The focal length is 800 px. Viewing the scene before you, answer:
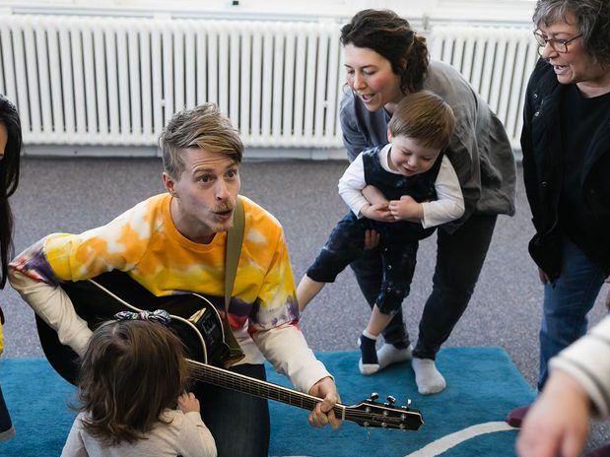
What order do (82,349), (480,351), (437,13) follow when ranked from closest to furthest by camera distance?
(82,349) → (480,351) → (437,13)

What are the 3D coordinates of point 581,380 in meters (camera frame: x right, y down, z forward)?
(0.26, 0.14, 0.75)

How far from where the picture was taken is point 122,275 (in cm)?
205

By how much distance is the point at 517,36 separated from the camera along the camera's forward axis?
15.9ft

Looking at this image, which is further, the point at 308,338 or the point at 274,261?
the point at 308,338

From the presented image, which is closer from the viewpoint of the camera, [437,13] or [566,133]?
[566,133]

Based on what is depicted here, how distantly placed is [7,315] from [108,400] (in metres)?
1.56

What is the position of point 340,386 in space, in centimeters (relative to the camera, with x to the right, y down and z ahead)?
(12, 53, 266)

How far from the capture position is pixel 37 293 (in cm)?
202

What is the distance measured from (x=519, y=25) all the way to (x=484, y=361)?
2.79m

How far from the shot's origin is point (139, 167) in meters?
4.90

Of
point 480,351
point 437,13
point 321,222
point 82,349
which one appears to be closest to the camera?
point 82,349

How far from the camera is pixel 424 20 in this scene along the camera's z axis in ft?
15.8

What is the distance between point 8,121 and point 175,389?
0.76 meters

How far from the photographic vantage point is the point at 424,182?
94.8 inches

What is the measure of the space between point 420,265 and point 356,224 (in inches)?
46.8

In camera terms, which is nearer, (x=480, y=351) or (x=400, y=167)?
(x=400, y=167)

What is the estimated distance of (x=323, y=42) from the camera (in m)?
4.73

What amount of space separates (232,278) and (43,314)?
490mm

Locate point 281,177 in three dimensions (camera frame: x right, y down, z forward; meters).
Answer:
(-0.14, -0.31, 4.86)

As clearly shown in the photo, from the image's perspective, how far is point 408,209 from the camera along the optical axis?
237 cm

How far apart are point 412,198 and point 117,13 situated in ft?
9.49

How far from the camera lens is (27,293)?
2.02m
